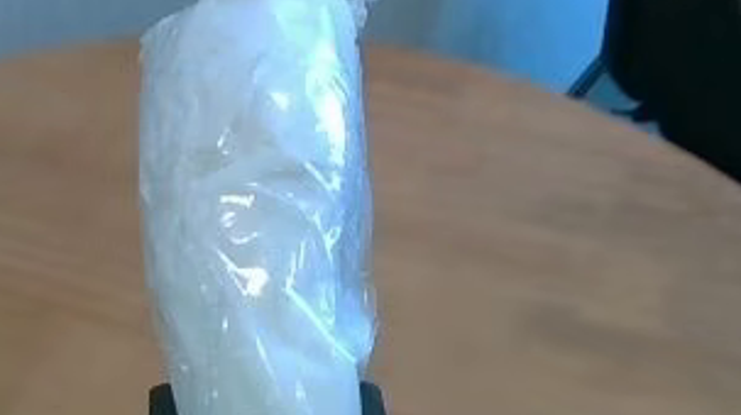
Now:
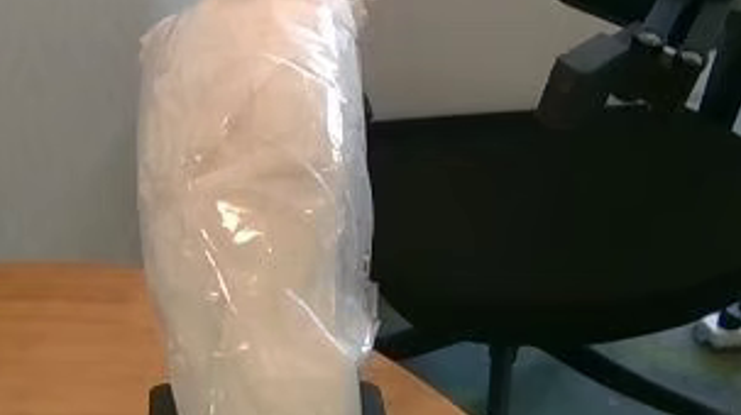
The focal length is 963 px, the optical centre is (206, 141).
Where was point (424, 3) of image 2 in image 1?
out of view
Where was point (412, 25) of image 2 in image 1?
out of view
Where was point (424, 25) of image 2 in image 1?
out of view
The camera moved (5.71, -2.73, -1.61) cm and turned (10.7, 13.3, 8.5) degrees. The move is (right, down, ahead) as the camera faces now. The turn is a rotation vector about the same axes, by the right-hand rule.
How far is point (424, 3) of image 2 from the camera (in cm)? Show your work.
Same point in image 1: out of view, so can't triangulate
Depth by eye ≈ 120.8 cm
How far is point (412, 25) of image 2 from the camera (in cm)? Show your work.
Same point in image 1: out of view, so can't triangulate
Depth by eye ≈ 122.4 cm
